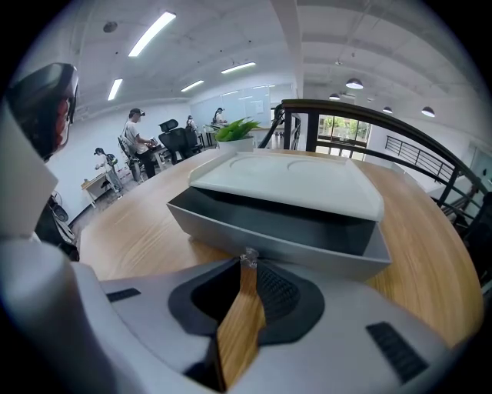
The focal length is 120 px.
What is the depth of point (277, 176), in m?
0.152
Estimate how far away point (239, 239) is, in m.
0.116
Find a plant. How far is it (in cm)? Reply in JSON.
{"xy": [236, 130], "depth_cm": 26.5}
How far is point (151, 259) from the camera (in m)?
0.139
